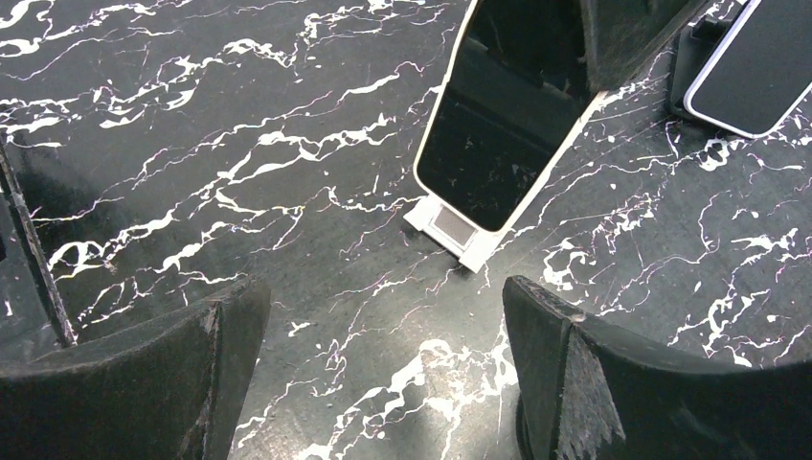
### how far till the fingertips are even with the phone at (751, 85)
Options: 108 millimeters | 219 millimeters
219 millimeters

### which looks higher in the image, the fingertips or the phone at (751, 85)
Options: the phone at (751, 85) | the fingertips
the phone at (751, 85)

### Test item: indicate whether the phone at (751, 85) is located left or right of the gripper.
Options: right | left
right

